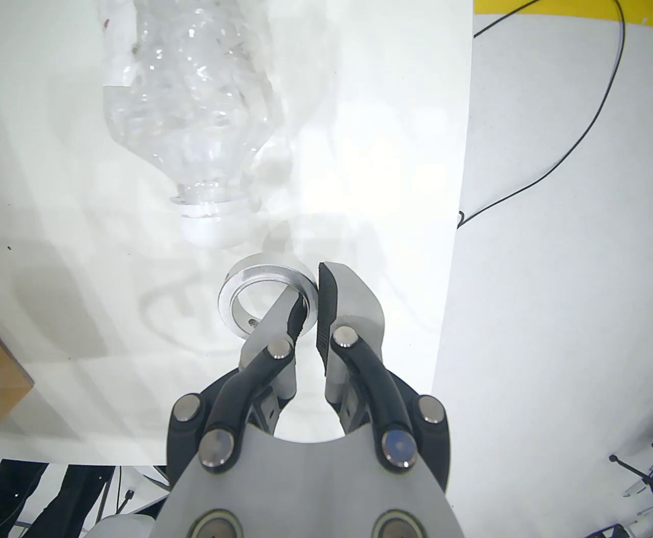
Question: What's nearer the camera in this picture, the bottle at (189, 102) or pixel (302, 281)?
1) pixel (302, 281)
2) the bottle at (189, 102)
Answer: 2

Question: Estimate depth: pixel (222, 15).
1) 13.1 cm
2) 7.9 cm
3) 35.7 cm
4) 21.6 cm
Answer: 2

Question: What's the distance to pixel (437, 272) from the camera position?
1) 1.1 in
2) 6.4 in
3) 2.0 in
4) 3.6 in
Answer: 2

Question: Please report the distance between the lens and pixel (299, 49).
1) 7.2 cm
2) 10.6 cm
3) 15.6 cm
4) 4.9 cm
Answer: 2

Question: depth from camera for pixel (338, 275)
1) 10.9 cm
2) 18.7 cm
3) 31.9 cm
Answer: 1

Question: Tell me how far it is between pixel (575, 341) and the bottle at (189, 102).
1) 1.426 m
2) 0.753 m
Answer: 1

